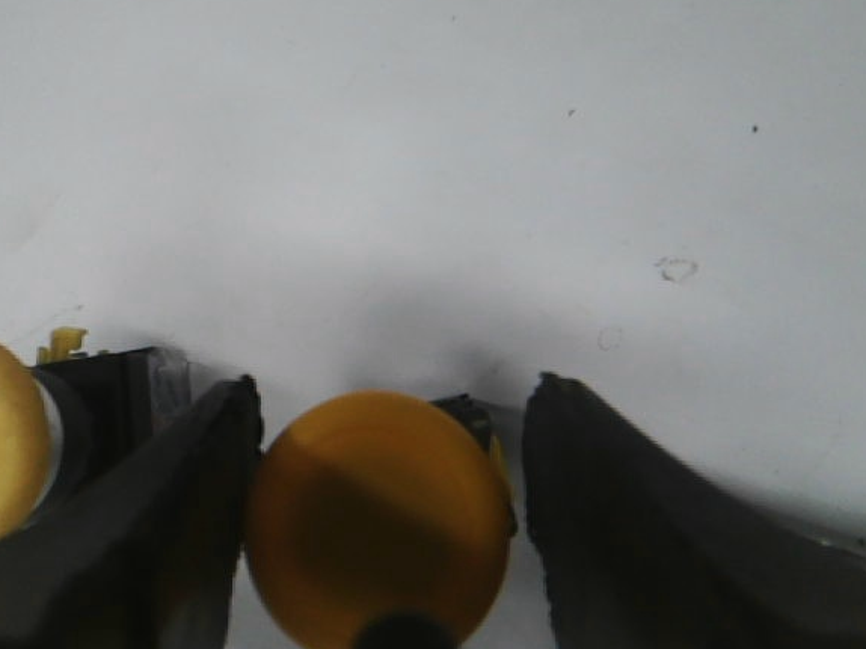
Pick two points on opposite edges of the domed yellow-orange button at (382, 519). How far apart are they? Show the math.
Actual span ≈ 3.9 cm
Opposite edges: (246, 529), (513, 511)
Apparent span = sqrt((513 - 246)^2 + (529 - 511)^2) = 268 px
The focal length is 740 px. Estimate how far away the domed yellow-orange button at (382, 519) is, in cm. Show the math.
Distance = focal length * actual span / apparent span = 740 * 3.9 / 268 = 10.8 cm
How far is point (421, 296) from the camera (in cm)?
18.7
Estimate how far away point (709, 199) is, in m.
0.183
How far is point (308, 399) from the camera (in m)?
0.185
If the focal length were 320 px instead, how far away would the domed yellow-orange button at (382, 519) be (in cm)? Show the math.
Distance = focal length * actual span / apparent span = 320 * 3.9 / 268 = 4.7 cm
